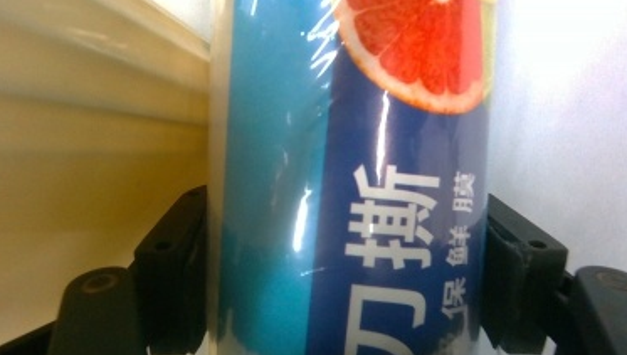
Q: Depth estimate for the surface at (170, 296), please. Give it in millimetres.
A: 68 mm.
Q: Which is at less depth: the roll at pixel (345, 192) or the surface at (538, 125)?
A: The roll at pixel (345, 192).
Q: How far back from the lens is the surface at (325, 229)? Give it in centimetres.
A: 5 cm.
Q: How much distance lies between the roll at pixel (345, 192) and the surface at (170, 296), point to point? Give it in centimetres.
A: 4 cm.
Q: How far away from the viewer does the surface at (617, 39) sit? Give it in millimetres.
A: 94 mm.
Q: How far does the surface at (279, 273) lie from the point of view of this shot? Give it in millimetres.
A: 54 mm.
